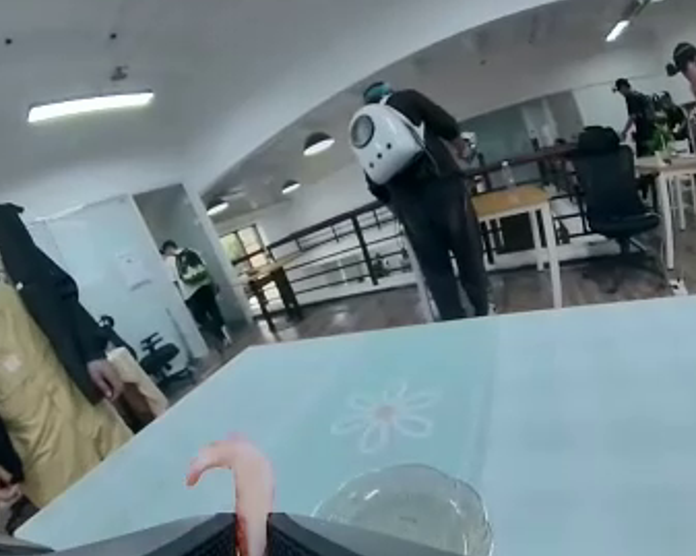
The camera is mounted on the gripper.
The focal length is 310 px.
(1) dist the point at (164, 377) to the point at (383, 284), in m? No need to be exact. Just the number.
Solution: 2.6
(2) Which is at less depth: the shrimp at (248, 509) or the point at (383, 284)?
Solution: shrimp at (248, 509)
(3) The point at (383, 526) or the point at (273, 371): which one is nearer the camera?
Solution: point at (383, 526)
